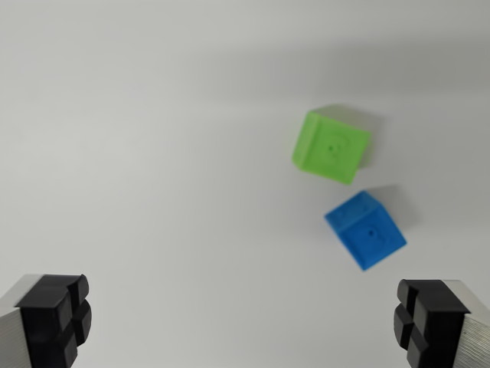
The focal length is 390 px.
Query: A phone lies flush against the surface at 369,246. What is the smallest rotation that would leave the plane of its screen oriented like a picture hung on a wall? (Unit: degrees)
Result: 86
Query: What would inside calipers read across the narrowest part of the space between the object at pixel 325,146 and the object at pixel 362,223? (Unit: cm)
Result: 3
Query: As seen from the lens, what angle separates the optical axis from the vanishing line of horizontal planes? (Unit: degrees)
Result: 76
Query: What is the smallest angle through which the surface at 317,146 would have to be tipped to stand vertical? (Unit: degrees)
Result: 89
